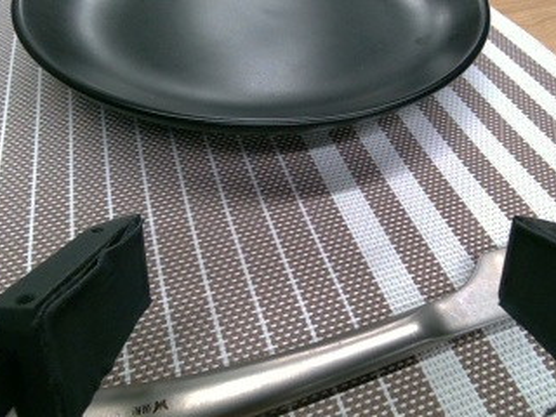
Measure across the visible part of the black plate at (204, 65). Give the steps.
Real size ≈ 15.4 cm
Opposite edges: (42, 65), (468, 65)
Apparent size = 468 − 42 = 426 px
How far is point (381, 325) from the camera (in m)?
0.106
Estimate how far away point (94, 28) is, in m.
0.174
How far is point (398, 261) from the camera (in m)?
0.123
